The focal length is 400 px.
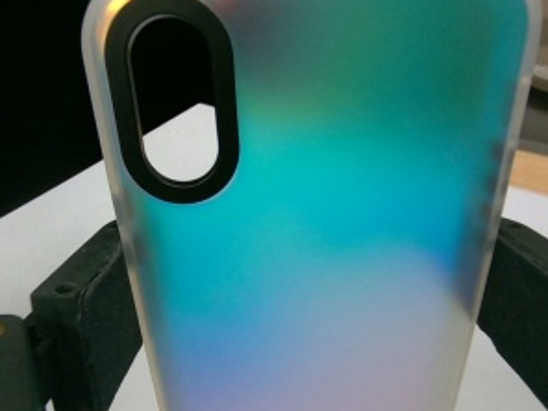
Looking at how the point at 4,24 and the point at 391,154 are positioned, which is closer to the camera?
the point at 391,154

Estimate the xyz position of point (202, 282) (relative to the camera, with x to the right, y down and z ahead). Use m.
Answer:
(-0.013, 0.014, 0.072)

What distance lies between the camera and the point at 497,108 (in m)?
0.063

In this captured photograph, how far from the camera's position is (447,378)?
0.086 m

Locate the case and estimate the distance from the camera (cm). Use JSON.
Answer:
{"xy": [319, 210], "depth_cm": 6.8}

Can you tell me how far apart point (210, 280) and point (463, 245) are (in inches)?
1.82

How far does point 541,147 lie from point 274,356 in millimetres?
1653

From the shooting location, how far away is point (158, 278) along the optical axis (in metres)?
0.072

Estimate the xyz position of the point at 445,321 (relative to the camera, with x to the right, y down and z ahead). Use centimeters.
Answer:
(3.4, 2.3, 7.8)

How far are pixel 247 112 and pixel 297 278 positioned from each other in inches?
1.23

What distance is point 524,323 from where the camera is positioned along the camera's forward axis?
0.247 feet

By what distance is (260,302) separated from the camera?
75 mm

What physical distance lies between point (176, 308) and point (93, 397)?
0.020 m

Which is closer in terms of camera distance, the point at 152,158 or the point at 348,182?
the point at 348,182

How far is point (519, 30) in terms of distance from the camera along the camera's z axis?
0.058m

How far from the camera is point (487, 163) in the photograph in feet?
0.217

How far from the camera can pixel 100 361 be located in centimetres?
6.9

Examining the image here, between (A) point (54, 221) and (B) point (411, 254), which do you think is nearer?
(B) point (411, 254)
